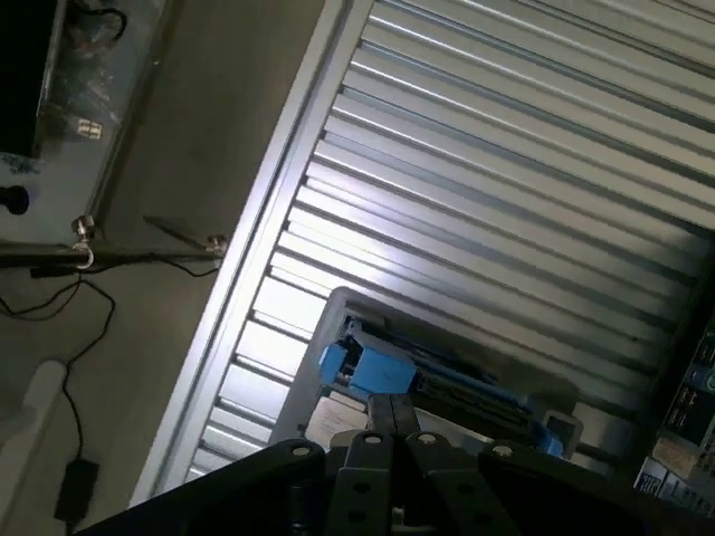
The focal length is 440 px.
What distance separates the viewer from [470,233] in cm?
35.4

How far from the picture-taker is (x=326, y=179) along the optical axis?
0.360m

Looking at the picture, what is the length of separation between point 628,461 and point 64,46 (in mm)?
1317

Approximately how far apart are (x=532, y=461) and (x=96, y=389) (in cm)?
138.0

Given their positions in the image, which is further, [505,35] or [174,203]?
[174,203]

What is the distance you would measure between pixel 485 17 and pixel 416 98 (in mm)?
86

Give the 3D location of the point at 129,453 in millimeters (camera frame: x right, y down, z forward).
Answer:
(-637, 506, 1217)

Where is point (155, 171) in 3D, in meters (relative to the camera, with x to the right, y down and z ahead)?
(-0.544, -0.275, 1.183)

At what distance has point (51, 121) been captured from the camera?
1.033 metres

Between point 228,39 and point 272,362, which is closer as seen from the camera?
point 272,362

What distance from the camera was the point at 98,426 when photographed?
3.990 feet

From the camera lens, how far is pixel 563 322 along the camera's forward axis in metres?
0.353

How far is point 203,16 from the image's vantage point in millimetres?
1168

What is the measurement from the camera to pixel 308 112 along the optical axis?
1.194 ft

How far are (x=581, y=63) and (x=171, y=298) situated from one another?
3.662 ft

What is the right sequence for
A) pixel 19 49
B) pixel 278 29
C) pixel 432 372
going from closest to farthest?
pixel 432 372 → pixel 19 49 → pixel 278 29

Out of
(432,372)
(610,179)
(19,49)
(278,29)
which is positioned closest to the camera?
(432,372)

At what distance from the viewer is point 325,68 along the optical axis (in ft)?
1.190

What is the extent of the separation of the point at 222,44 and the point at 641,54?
1.100m

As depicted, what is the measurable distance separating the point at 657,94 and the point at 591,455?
11.62 inches

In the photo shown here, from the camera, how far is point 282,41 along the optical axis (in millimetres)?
1159

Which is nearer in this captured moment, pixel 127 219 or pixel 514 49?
pixel 514 49

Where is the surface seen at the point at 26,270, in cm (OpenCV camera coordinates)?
(-92.1, -0.6, 121.0)
